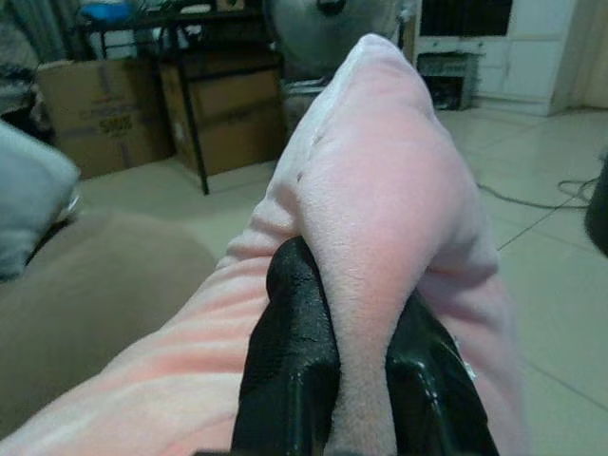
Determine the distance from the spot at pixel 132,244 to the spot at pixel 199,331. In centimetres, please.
About 47.8 cm.
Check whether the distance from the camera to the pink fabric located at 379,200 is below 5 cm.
No.
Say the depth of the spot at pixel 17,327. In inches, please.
About 15.4 in.
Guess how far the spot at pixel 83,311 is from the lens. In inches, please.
About 15.9 in.
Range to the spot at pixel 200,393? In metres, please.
About 0.093 m.
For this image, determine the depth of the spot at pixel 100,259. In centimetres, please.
About 49.9 cm.
